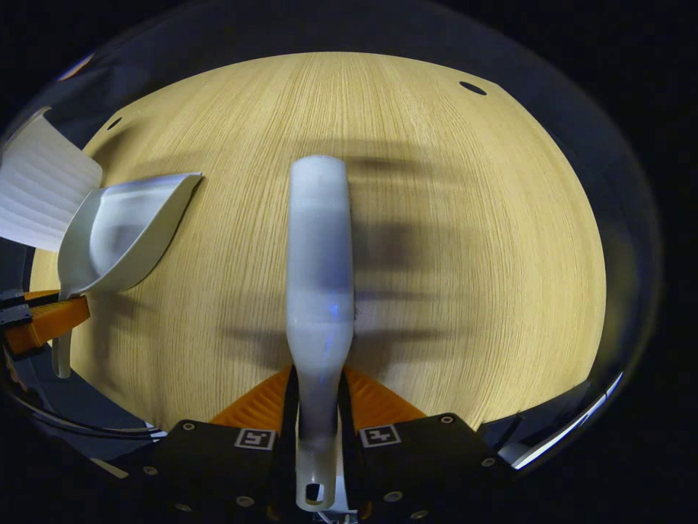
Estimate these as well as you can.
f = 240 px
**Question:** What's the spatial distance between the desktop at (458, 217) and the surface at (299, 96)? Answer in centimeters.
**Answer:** 23.6 cm

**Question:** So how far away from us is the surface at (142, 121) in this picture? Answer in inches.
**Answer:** 8.5 in

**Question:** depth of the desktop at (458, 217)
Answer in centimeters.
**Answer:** 17.7 cm

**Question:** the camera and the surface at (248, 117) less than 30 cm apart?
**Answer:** yes

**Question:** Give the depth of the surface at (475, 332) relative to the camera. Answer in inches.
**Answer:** 6.2 in

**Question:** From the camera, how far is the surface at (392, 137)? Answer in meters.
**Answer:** 0.194 m

